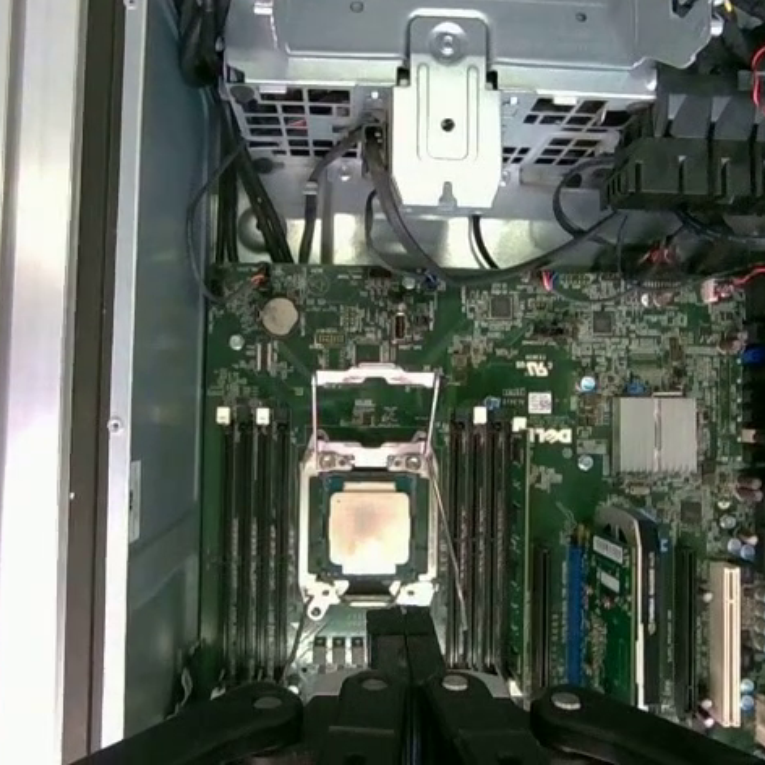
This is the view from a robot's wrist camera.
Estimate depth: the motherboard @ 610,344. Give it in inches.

14.3

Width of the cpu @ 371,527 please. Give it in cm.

4.4

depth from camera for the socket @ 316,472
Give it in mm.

351

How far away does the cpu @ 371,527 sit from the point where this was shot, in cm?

34.5

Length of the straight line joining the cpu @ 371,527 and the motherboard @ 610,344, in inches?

6.6

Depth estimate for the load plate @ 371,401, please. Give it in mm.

355

